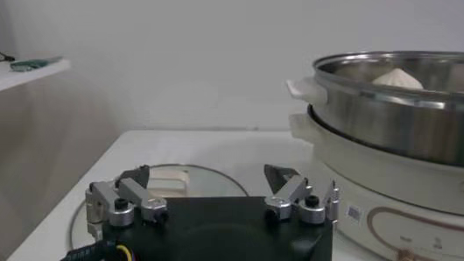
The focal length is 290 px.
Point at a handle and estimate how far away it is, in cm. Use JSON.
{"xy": [307, 91], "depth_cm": 37.9}
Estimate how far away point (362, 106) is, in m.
0.31
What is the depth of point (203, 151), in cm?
65.7
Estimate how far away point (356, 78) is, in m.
0.49
